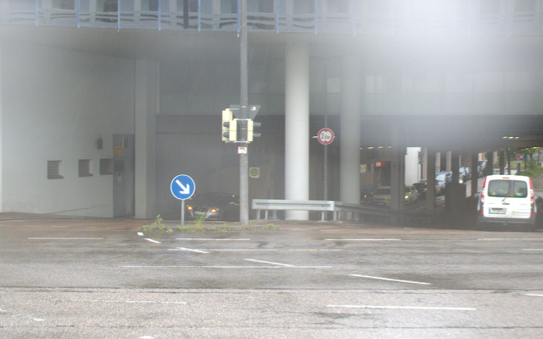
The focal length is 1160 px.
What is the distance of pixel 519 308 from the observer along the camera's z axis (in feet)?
38.5

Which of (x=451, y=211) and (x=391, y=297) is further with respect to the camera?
(x=451, y=211)

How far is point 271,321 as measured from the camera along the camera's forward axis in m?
10.6

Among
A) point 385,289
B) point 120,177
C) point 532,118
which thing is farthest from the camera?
point 532,118

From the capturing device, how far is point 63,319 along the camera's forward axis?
1113 centimetres

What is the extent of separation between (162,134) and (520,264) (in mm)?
33969

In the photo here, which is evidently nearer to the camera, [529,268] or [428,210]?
[529,268]

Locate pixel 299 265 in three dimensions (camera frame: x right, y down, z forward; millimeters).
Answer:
(400, 1344, 16388)

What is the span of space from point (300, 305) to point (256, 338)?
87.8 inches

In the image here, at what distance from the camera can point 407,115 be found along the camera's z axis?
177 ft

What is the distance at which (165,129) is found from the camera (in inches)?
1943

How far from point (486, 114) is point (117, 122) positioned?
1491 centimetres

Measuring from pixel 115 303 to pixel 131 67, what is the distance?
36.0m

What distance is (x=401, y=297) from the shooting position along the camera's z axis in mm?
12425

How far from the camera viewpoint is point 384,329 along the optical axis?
33.6 ft

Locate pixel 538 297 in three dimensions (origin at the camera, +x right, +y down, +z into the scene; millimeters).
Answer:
(2903, 1382, 12605)

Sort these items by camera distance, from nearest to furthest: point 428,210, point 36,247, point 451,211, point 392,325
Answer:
point 392,325
point 36,247
point 428,210
point 451,211

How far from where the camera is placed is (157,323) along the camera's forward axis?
35.0 feet

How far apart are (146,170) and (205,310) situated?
1479 inches

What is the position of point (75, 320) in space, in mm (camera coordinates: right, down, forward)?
(-1832, 1407, 10889)

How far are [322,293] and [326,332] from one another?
9.80ft

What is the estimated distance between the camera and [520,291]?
43.0 feet

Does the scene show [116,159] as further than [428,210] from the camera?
No
